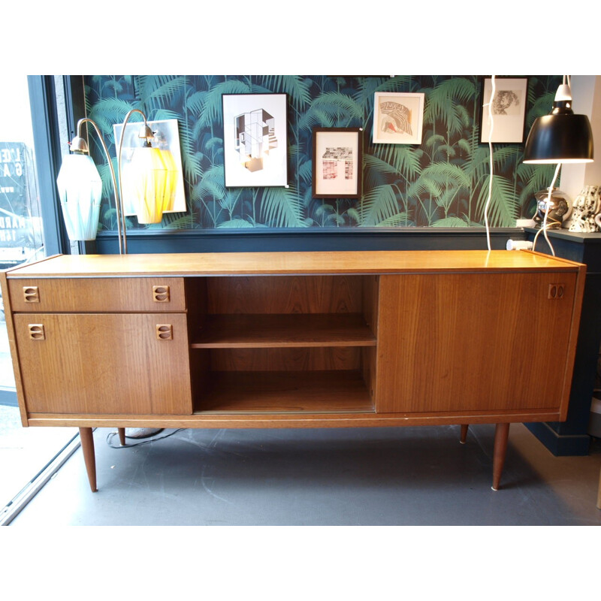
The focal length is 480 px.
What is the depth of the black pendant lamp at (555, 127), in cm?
173.6
